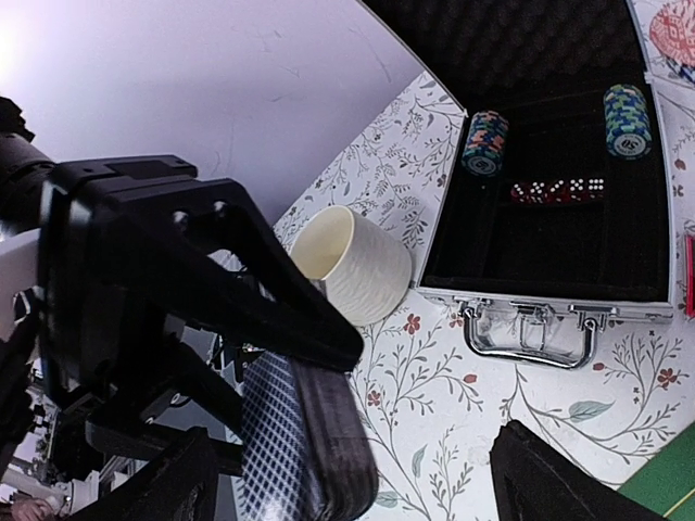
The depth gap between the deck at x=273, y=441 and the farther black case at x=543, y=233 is 18 cm.
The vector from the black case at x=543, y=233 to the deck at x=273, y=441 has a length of 26 cm.
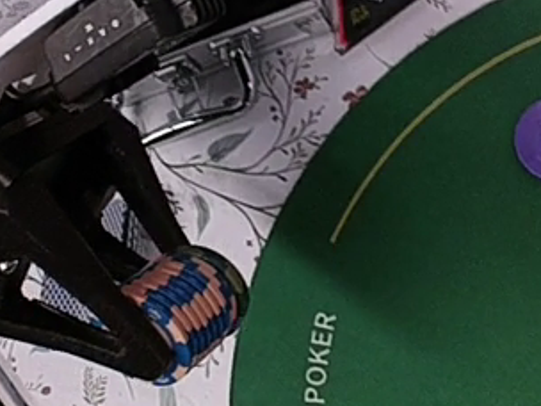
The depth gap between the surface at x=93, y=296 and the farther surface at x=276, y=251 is 14 cm.
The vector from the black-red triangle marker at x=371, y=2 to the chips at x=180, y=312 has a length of 23 cm.
